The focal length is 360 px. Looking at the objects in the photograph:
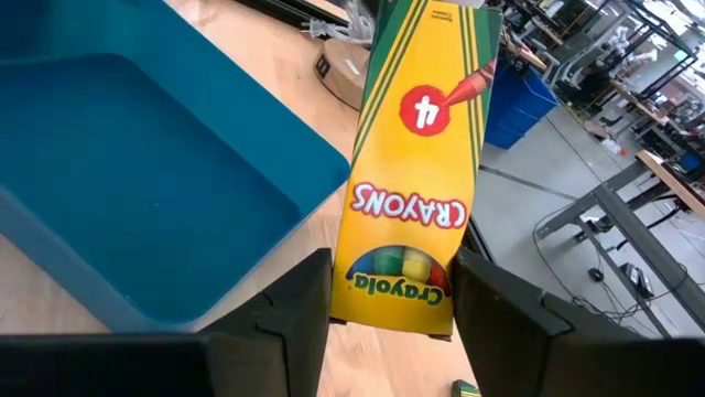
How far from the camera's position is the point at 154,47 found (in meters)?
0.313

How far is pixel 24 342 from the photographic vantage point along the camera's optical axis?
35mm

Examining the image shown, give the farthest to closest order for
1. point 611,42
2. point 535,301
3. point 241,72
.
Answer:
point 611,42, point 241,72, point 535,301

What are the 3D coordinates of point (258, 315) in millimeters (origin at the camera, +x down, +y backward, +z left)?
(21, -64, 17)

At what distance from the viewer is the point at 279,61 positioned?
473 millimetres

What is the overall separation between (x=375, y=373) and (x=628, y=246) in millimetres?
3129

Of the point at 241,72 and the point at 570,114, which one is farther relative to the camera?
the point at 570,114

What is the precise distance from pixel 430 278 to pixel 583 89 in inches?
226.32

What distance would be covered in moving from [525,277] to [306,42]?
1.995 meters

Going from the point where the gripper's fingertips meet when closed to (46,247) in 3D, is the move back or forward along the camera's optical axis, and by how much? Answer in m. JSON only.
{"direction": "forward", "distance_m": 0.053}

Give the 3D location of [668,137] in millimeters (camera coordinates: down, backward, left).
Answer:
(-753, -4224, -3751)

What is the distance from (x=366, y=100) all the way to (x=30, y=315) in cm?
20.4

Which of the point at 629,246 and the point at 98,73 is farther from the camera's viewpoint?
the point at 629,246

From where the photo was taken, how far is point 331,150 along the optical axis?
11.36 inches

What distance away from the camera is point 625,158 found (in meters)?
4.690

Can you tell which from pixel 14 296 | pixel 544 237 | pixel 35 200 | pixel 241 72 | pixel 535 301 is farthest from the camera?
pixel 544 237

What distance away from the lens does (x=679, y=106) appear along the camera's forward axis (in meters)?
4.155

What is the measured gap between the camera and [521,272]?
82.43 inches

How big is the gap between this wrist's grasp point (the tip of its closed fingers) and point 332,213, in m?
0.236

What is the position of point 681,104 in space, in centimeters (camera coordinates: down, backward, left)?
(-112.7, -414.5, -383.3)

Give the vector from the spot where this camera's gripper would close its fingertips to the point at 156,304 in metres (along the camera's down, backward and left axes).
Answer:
(0.044, -0.102, 0.129)

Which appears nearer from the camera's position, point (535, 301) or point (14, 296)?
point (535, 301)

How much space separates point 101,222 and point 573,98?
18.811ft

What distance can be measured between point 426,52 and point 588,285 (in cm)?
289.2

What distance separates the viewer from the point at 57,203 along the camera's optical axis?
218 mm

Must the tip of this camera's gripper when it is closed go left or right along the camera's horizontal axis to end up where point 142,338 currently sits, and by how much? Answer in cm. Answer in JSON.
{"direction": "left", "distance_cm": 3.2}

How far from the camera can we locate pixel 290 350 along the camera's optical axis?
0.061 meters
